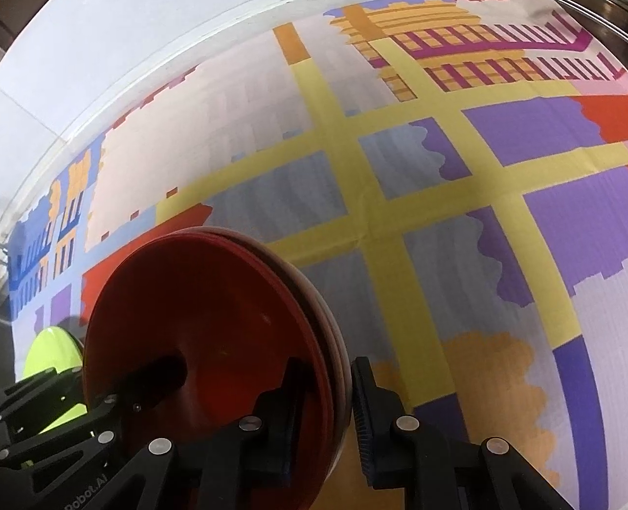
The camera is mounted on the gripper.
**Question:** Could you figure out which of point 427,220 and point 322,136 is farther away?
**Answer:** Point 322,136.

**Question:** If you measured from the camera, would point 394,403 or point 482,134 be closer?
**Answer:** Point 394,403.

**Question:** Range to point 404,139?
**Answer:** 19.1 cm.

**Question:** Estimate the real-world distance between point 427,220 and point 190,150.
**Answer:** 21.3 cm.

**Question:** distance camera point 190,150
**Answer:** 25.1 cm.

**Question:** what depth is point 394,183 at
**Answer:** 18.0 cm.

